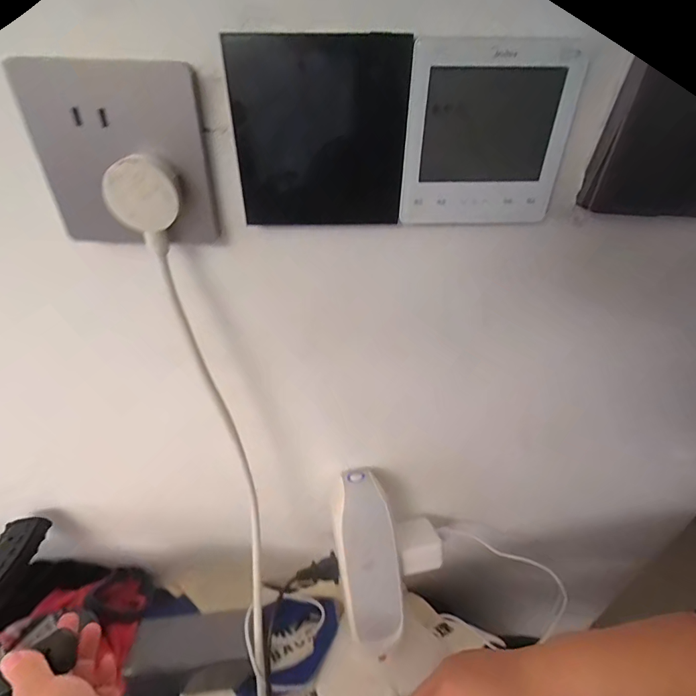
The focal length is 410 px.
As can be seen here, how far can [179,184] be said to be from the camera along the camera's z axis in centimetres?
22.1

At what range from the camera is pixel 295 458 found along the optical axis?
38.5cm

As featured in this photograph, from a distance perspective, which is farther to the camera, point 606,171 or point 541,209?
point 541,209

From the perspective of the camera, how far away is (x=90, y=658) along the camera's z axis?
358mm

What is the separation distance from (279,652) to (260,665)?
0.279 ft

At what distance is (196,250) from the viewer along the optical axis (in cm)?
25.5

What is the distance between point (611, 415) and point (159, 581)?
0.565 m

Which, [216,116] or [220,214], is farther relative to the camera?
[220,214]

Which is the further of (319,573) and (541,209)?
(319,573)

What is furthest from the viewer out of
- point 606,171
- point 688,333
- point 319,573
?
point 319,573

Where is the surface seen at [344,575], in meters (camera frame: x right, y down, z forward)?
(-0.003, 0.208, 0.371)

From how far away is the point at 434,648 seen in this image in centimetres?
42.4

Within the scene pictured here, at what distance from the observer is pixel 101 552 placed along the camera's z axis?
48.8cm

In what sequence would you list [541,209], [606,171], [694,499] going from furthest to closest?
[694,499] > [541,209] > [606,171]

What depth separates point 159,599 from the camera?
1.662 feet

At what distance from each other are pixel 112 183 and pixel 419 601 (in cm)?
57.3

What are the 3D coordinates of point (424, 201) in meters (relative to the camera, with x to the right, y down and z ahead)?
(0.042, -0.081, 0.225)

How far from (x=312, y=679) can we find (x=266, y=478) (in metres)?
0.218

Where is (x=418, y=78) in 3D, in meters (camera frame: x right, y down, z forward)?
(0.033, -0.126, 0.190)

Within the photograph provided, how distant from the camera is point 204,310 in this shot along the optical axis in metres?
0.286

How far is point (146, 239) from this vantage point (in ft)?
0.737

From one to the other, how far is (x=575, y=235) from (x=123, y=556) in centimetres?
58.0

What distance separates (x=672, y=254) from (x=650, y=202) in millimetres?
70
